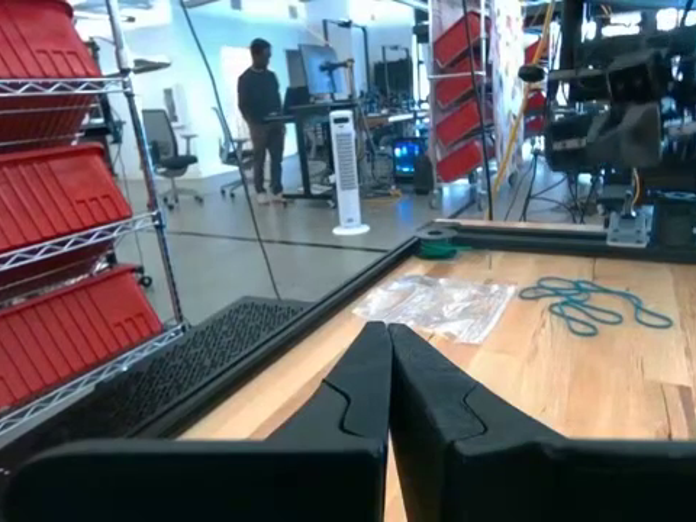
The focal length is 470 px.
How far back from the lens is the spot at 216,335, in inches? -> 35.5
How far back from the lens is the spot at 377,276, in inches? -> 27.0
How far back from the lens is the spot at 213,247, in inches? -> 150.9
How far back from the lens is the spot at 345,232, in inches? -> 149.6
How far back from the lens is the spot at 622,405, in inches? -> 14.6
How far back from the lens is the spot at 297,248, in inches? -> 140.1
